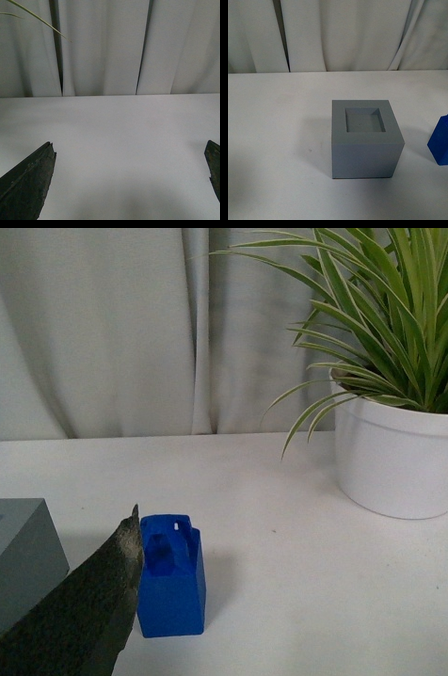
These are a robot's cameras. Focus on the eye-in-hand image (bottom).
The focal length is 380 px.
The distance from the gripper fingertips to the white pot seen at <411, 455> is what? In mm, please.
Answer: ~289 mm
